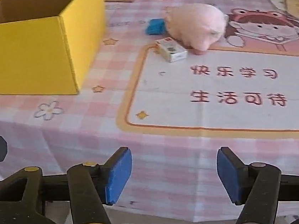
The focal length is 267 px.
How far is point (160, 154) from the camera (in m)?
0.296
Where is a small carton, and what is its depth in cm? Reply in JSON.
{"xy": [170, 49], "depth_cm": 42.1}
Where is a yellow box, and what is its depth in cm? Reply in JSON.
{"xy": [22, 52], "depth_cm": 30.4}
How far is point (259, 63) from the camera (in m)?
0.423
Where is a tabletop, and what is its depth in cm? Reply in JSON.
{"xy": [218, 137], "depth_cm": 29.7}
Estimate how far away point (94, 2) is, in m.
0.416
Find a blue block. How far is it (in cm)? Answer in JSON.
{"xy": [155, 26], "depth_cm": 48.5}
